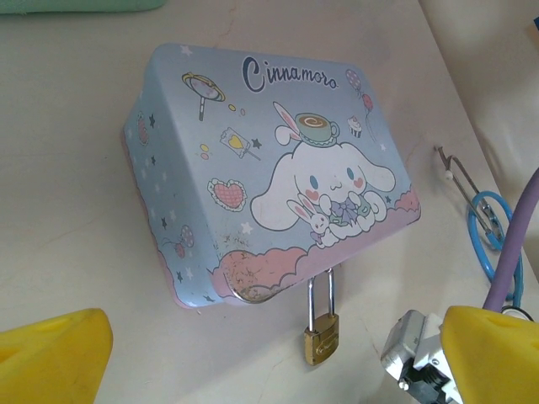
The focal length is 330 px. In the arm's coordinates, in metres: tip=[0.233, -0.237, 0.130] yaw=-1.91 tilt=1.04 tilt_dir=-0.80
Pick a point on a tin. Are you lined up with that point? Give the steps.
Tin: at (278, 168)
Going straight down, the gripper lands at: (147, 339)
Offset right in the image ≈ 0.032 m
Offset up in the image ≈ 0.080 m
Image right, in the arm's axes = (cos(yaw), sin(yaw)) = (cos(-1.91), sin(-1.91)) = (-0.333, -0.943)
Image up, in the arm's axes = (-sin(yaw), cos(yaw)) = (0.943, -0.333)
Move = offset right × image right + offset up × image up = 0.032 × (-0.333, -0.943) + 0.080 × (0.943, -0.333) = (0.065, -0.057) m
Goal = tip + move = (0.233, -0.237) + (0.065, -0.057) = (0.298, -0.294) m
Distance to move = √(0.065² + (-0.057)²) = 0.086 m
Lined up (within 0.02 m)? 0.086 ≥ 0.02, so no
